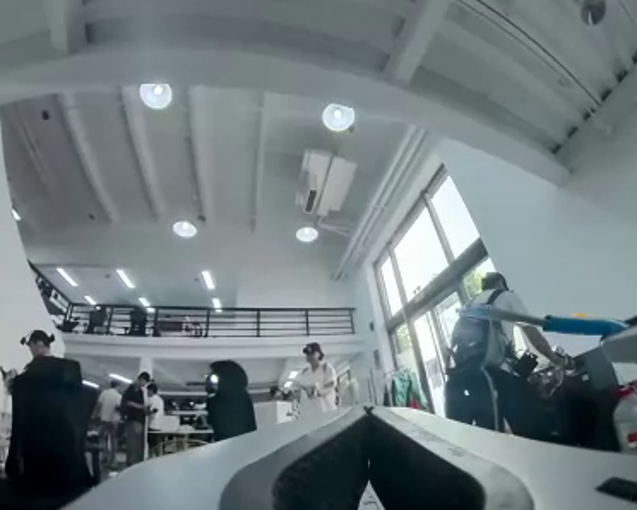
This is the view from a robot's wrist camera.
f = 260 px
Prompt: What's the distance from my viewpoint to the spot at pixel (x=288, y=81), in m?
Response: About 1.36 meters.

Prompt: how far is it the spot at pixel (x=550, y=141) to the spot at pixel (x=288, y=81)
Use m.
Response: About 2.46 meters.

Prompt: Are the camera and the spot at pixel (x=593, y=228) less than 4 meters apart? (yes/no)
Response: Yes.

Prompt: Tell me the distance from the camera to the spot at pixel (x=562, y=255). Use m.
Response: About 1.96 meters.

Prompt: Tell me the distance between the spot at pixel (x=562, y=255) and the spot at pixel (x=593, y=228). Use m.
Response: About 0.43 meters.

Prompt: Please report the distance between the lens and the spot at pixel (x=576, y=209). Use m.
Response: About 1.83 meters.

